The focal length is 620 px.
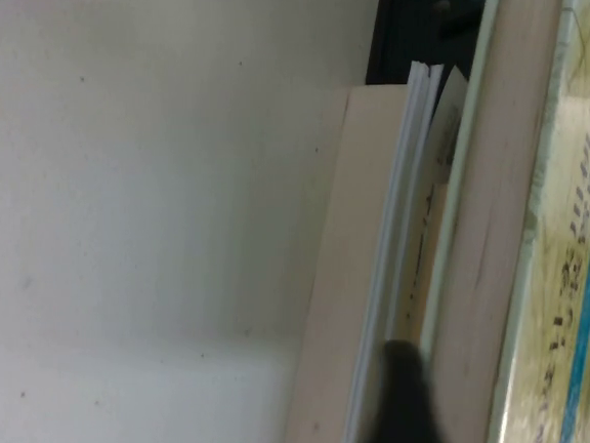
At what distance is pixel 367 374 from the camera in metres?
0.246

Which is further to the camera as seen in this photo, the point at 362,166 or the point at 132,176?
the point at 362,166

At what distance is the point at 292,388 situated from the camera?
28.2 cm

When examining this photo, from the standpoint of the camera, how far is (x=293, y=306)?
0.920 ft

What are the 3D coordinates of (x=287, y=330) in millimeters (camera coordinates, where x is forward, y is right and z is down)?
(278, -3, 49)

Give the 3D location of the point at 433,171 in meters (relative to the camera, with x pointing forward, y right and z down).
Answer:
(0.264, 0.059, -0.021)

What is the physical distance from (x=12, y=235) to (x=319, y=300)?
145mm

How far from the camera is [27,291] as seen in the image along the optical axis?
172mm

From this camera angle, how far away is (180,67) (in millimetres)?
217

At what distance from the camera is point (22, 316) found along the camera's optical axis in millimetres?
171

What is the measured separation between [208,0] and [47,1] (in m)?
0.068

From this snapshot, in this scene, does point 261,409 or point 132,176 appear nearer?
point 132,176

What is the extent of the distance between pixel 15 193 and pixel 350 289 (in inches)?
5.70

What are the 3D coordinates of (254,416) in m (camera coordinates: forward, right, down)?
(0.262, -0.017, 0.083)

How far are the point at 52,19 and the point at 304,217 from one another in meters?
0.143

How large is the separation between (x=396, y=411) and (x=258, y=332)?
0.180 metres

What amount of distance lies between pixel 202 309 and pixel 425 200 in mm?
104

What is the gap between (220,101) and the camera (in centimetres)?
23.5

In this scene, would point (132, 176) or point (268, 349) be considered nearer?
point (132, 176)

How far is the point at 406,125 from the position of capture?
25.6 centimetres

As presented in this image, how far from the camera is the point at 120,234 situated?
19.8cm
